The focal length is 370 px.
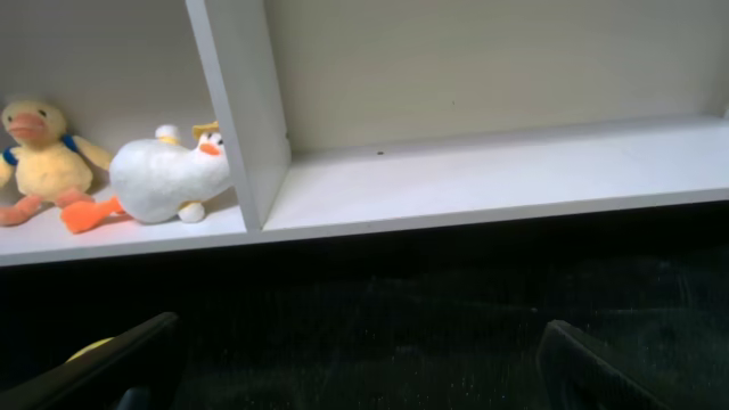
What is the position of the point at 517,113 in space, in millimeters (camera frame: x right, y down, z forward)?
(192, -118, 461)

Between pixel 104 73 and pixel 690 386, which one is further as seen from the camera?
pixel 104 73

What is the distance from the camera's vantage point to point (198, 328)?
34.7 centimetres

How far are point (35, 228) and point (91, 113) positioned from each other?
0.15 m

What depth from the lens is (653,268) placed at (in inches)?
13.35

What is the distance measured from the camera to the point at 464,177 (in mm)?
367

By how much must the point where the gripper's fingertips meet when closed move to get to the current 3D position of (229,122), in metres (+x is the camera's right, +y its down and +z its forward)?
(-0.098, -0.094, 0.173)

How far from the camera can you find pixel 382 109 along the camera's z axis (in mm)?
452

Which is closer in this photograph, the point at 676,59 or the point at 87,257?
the point at 87,257

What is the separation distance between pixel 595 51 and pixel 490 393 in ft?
1.31

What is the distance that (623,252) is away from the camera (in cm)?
36.1

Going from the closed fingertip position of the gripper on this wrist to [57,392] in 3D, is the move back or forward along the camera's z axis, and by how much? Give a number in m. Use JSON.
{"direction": "back", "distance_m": 0.037}

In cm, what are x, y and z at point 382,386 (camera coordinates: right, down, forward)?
(1.4, 13.1, 27.3)

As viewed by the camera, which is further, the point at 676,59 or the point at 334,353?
the point at 676,59

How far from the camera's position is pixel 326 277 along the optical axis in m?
0.39

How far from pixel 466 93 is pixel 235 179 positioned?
296 millimetres

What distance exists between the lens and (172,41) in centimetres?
40.1

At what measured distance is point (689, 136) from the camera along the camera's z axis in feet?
1.32

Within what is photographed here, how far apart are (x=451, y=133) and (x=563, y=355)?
41.2 centimetres

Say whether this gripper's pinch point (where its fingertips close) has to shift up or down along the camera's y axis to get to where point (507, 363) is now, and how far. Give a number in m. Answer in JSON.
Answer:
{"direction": "down", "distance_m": 0.085}

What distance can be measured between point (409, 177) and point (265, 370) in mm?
219

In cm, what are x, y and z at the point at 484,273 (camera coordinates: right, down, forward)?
(11.8, 6.3, 35.9)

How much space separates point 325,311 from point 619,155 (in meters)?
0.33

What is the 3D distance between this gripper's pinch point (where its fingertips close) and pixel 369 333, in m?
0.23

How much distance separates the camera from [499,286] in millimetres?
344

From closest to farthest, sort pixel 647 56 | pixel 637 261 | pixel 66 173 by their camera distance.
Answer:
pixel 637 261 → pixel 66 173 → pixel 647 56

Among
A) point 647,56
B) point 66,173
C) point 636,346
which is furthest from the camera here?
point 647,56
